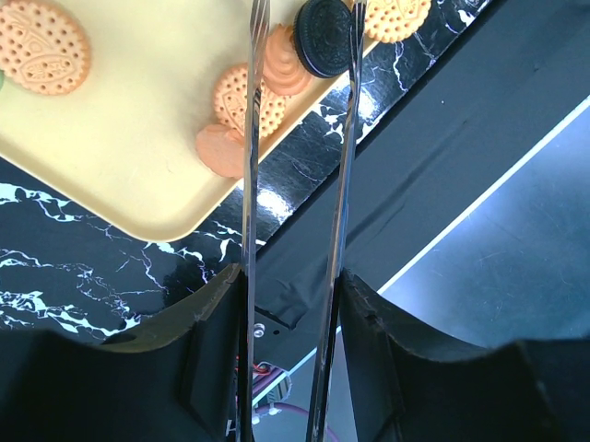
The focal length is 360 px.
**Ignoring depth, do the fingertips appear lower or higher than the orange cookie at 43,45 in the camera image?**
In the camera image, the fingertips appear lower than the orange cookie at 43,45.

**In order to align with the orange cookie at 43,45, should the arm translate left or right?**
Left for the orange cookie at 43,45.

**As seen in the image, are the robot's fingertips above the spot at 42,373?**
Yes.

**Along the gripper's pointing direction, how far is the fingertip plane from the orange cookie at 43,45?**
Roughly 0.120 m ahead of the tips.

